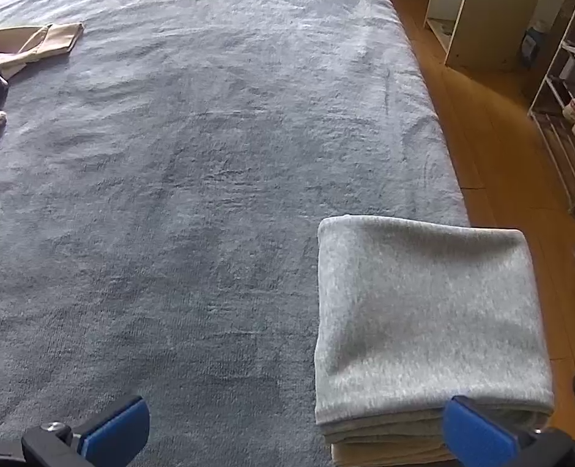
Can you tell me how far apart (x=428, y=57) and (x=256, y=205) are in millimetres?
1324

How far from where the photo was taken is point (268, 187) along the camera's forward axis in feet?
1.85

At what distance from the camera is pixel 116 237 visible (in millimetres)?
520

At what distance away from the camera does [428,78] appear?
148.6cm

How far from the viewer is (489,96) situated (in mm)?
1469

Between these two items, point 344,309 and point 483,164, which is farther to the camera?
point 483,164

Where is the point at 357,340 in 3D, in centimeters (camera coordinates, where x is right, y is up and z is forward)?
(6.1, -9.2, 38.6)

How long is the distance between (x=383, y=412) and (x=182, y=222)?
317 millimetres

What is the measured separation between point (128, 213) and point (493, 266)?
42.4 cm

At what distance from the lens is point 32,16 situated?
0.85 m

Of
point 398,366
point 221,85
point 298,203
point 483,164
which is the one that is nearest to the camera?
point 398,366

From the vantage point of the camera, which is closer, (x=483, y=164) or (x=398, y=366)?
(x=398, y=366)

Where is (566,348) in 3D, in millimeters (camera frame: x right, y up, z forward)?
(709, -271, 976)

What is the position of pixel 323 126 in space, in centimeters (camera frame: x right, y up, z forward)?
(5.0, 15.0, 62.8)

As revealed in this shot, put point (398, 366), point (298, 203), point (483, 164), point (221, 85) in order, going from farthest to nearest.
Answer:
point (483, 164)
point (221, 85)
point (298, 203)
point (398, 366)

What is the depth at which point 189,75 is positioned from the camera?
0.69 meters

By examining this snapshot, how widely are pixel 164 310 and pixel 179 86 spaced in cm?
38.0

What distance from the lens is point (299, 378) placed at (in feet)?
1.42

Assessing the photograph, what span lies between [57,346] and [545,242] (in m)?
1.21

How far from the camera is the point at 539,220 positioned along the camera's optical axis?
3.871 feet

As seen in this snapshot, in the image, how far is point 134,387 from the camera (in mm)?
418

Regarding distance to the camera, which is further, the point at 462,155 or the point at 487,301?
the point at 462,155

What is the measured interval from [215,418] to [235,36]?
0.63m
